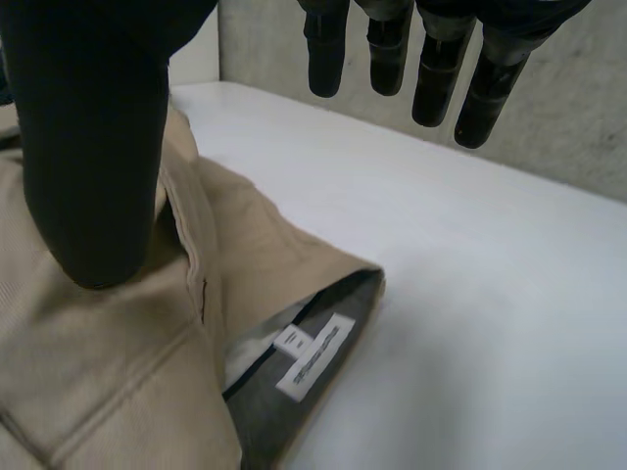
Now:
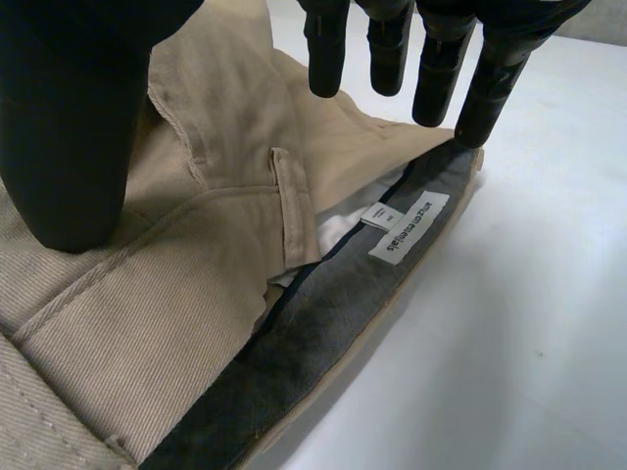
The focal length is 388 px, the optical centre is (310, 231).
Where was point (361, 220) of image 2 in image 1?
[272, 345]
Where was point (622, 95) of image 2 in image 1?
[511, 218]
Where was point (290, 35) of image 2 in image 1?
[234, 129]
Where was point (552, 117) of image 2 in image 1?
[454, 236]
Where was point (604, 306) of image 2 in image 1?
[478, 438]
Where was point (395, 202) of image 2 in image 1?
[306, 324]
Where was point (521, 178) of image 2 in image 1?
[422, 300]
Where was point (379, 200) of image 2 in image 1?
[292, 321]
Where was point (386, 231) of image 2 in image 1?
[295, 360]
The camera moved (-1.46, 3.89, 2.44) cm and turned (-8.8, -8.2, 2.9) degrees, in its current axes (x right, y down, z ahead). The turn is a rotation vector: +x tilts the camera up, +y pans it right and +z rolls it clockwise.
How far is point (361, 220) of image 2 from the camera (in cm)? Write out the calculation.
Match in image 1: (272, 345)
Lens distortion: small
Without the rotation = (272, 345) rotated by (8.8, 8.2, -2.9) degrees = (332, 283)
Parallax in y = 283 - 220 = 63 px
Pixels from centre = 283 - 231 = 52 px
Depth = (focal length * move down - pixels from centre * move ahead) / parallax = (388 * 3.89 - 52 * 2.44) / 63 = (1509.32 - 126.88) / 63 = 1382.44 / 63 = 21.9 cm
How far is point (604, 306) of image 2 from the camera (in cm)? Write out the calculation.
Match in image 1: (478, 438)
Lens distortion: small
Without the rotation = (478, 438) rotated by (8.8, 8.2, -2.9) degrees = (544, 369)
Parallax in y = 369 - 306 = 63 px
Pixels from centre = 369 - 231 = 138 px
Depth = (focal length * move down - pixels from centre * move ahead) / parallax = (388 * 3.89 - 138 * 2.44) / 63 = (1509.32 - 336.72) / 63 = 1172.6 / 63 = 18.6 cm
